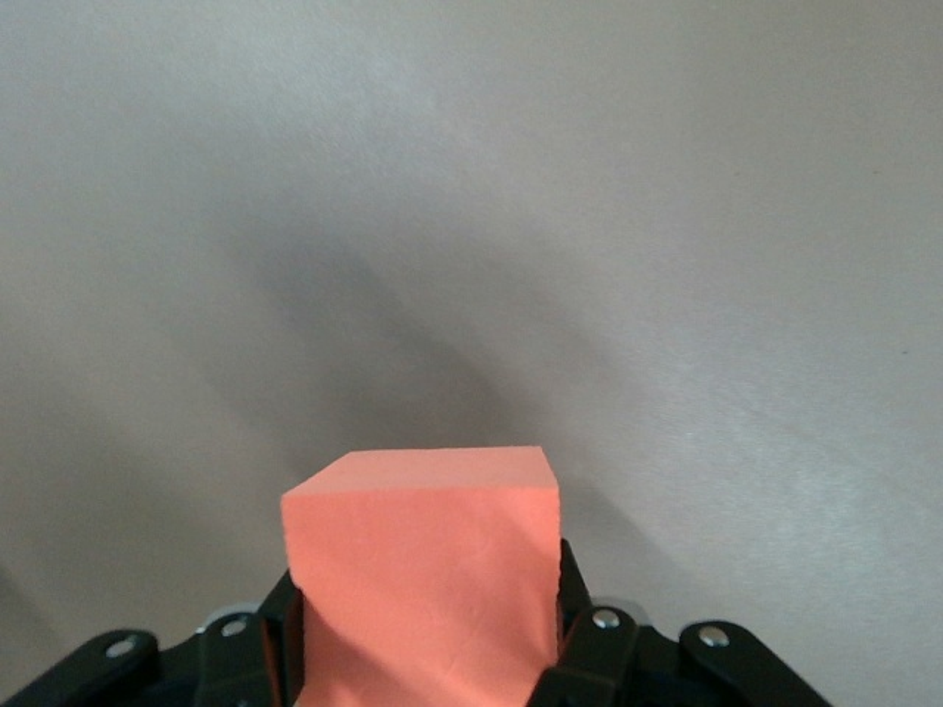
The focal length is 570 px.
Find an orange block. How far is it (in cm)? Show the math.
Position in the image: (423, 553)
Opposite edges: (293, 577), (557, 577)
Span in pixels = 557 − 293 = 264 px
Physical span ≈ 6.0 cm
Distance = focal length × physical span / span in pixels = 570 × 6.0 / 264 = 13.0 cm
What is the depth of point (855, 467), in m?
0.21
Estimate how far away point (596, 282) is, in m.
0.22
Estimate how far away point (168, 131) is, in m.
0.25
